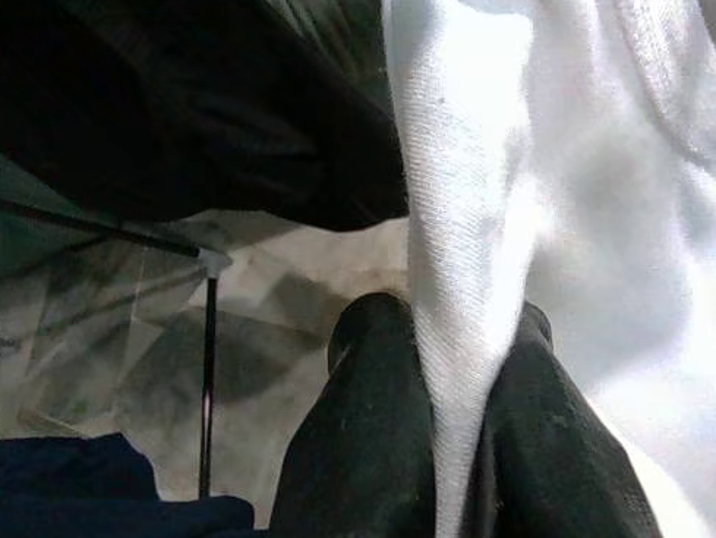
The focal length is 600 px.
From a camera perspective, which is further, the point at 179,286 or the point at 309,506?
the point at 179,286

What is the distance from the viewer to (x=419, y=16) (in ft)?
0.235

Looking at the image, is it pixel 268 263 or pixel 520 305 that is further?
pixel 268 263

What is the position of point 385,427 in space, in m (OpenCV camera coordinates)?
(0.003, 0.016, 0.060)

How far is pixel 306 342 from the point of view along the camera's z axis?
3.106ft

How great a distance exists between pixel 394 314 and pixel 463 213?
15mm

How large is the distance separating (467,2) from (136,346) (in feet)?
3.681

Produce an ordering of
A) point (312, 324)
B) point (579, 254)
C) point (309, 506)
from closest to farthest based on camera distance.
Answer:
point (309, 506)
point (579, 254)
point (312, 324)

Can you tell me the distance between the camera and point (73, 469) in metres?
0.491

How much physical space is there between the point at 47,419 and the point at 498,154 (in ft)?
4.202

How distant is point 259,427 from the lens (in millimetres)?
940

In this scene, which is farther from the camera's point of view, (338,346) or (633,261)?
(633,261)

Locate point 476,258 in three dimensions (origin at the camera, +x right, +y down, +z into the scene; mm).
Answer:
(14, -1, 66)

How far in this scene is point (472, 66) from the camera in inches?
2.77

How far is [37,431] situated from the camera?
3.793 feet

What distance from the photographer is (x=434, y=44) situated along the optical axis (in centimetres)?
6.9

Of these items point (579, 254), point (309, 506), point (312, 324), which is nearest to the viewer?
point (309, 506)

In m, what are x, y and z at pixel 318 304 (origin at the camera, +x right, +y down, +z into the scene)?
(-0.063, 0.058, 0.958)

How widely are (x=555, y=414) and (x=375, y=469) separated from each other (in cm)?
2.0

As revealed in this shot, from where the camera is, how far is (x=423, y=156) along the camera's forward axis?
0.068m

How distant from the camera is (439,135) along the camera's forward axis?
0.220 ft

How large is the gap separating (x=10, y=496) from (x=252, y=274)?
2.103ft

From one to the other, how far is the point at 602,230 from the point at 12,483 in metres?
0.465
